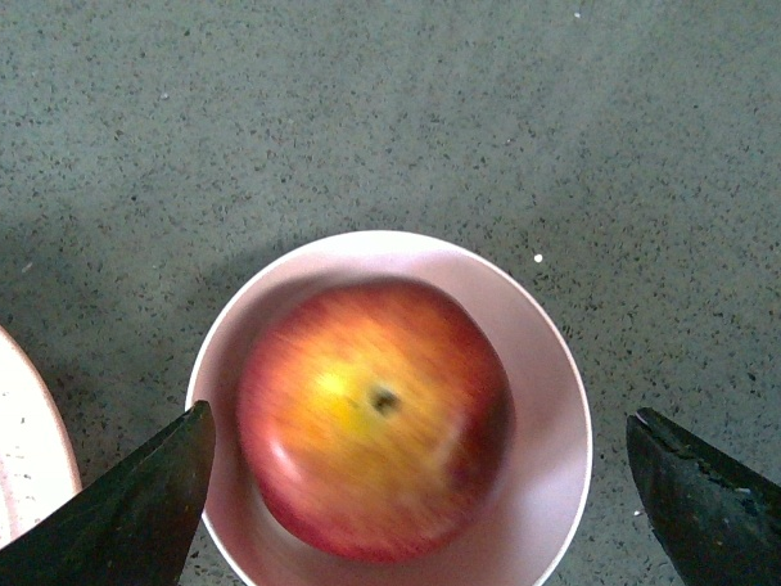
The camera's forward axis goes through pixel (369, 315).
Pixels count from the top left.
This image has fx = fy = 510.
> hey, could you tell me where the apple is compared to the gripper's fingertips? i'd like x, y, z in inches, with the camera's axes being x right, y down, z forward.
(-0.3, -0.1, 0.5)
